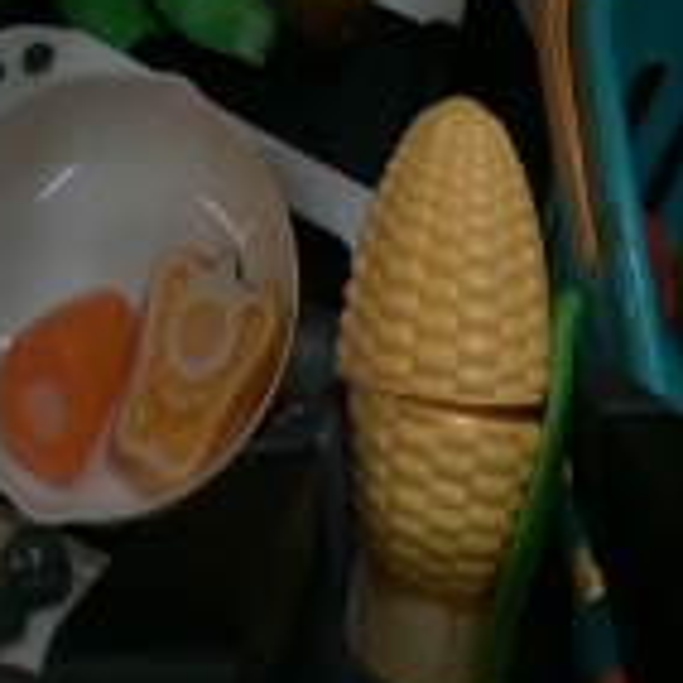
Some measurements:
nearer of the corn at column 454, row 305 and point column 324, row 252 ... The corn at column 454, row 305.
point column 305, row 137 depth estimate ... 34 cm.
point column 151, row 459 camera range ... 24 cm.
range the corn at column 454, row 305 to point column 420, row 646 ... 4 cm.
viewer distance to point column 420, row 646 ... 12 cm.
